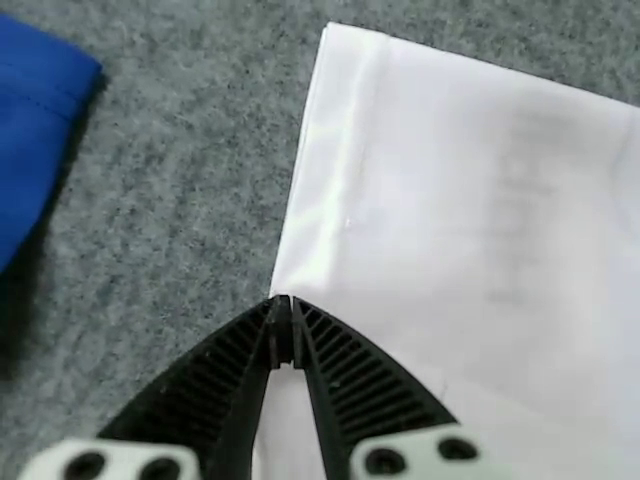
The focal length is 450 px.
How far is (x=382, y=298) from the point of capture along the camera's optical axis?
0.139 meters

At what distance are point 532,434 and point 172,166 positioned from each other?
0.137 meters

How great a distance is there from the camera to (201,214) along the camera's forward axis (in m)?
0.136

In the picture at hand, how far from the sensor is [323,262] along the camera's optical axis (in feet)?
0.451

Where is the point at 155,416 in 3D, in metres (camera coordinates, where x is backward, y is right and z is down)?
(-0.083, -0.028, 0.033)

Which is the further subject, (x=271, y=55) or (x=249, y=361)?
(x=271, y=55)

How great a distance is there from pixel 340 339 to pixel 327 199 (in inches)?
1.89

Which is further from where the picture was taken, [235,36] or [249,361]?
[235,36]

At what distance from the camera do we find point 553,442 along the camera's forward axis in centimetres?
14.1

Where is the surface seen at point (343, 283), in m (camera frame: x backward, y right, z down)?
(-0.137, 0.011, 0.015)

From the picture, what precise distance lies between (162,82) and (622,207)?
15.0cm

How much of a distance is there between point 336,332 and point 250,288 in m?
0.037

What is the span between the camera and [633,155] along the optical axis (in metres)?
0.150

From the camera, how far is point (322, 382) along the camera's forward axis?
9.3 cm

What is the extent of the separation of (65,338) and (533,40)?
17.1 cm

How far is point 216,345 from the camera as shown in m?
0.104

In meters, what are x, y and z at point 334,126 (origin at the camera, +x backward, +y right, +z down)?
(-0.139, 0.008, -0.033)

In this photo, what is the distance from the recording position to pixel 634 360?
0.143m

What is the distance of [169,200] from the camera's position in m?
0.136
